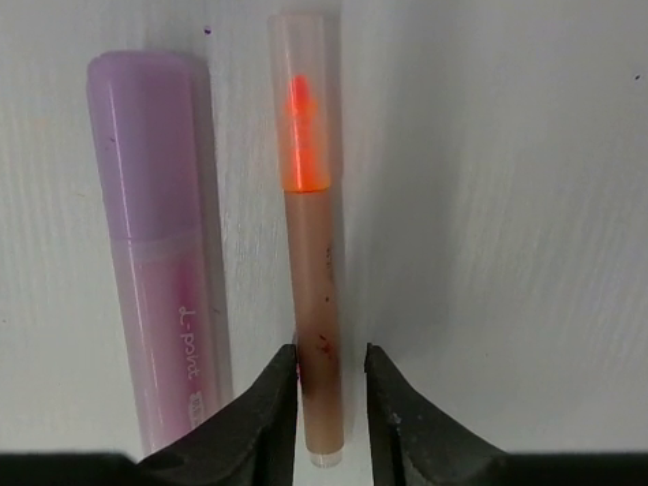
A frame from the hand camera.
Which side edge of the image does the pale pink-lilac pen at column 141, row 92 fail to be nearer to than the orange pen at column 295, row 33, left or right?
=> right
Does a tool sliding straight from the pale pink-lilac pen at column 141, row 92 to the orange pen at column 295, row 33 move toward the image's right edge?
=> yes
